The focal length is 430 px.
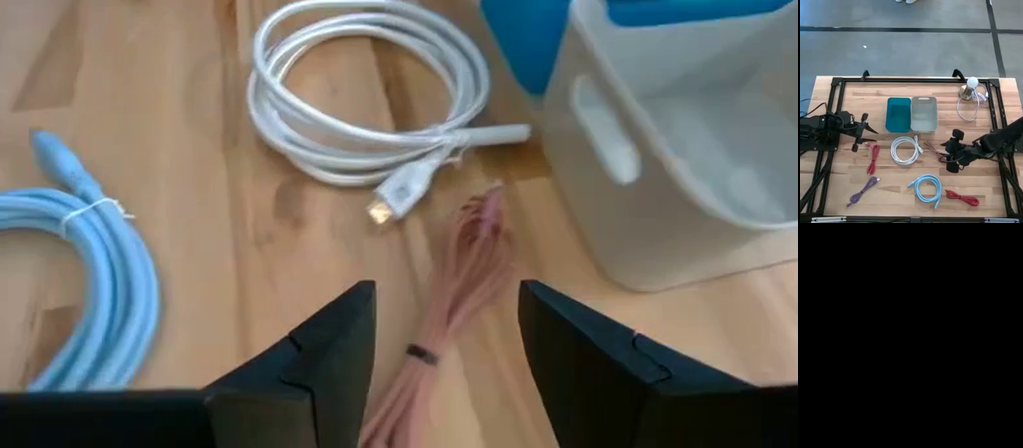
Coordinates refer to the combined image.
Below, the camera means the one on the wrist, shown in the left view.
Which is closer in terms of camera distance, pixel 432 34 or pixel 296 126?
pixel 296 126

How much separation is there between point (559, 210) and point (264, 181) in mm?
161

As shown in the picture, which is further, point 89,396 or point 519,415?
point 519,415

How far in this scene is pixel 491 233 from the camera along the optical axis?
211 mm

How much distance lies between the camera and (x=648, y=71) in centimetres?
25.1

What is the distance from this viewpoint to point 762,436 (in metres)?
0.040

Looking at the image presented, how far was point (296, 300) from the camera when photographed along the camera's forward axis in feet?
0.647

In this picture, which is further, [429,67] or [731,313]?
[429,67]

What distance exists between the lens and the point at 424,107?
264 mm

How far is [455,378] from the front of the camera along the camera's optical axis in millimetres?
183

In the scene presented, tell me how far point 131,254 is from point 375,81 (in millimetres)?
169

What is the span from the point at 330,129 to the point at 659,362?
0.606 feet

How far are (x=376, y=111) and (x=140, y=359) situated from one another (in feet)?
0.579

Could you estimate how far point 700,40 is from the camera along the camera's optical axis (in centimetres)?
23.9

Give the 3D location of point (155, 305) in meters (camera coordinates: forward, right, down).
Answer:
(0.184, -0.105, 0.035)

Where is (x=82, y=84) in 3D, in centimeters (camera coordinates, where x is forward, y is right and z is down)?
(26.0, -19.1, -8.5)

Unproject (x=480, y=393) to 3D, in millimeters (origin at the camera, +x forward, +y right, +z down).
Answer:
(180, 35, 73)

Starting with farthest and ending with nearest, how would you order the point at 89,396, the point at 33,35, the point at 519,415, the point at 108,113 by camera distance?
1. the point at 33,35
2. the point at 108,113
3. the point at 519,415
4. the point at 89,396

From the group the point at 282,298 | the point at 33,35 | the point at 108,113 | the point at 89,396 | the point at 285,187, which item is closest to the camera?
the point at 89,396

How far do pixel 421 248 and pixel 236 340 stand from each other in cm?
9.5

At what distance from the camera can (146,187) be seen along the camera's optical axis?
0.738 ft

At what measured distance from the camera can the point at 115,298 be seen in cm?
18.2

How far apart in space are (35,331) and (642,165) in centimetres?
26.0
